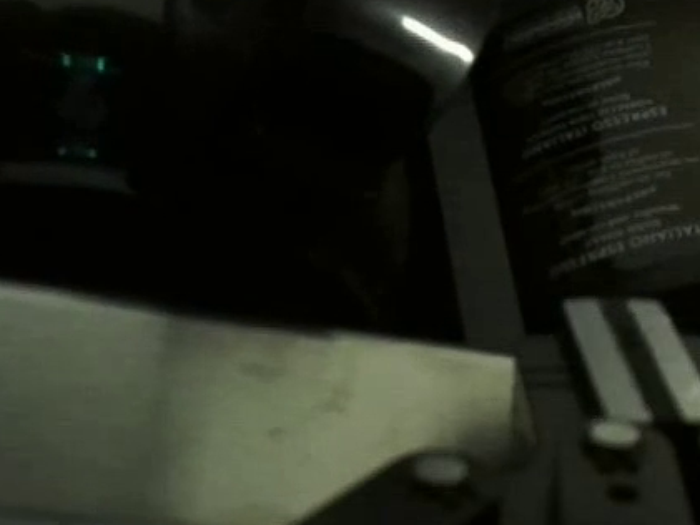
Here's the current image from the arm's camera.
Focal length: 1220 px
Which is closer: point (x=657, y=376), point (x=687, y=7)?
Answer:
Point (x=657, y=376)
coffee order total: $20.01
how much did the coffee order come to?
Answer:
the coffee order came to $20.01.
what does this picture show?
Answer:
a dark, blurry close-up of a pale flat-sided object at the lower left, a black package with upside-down espresso lettering at the upper right, and gripper parts along the bottom edge.
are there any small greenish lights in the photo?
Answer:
yes, there are some small greenish lights at the upper left.
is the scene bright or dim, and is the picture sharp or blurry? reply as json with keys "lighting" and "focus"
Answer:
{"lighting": "dim", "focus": "blurry"}
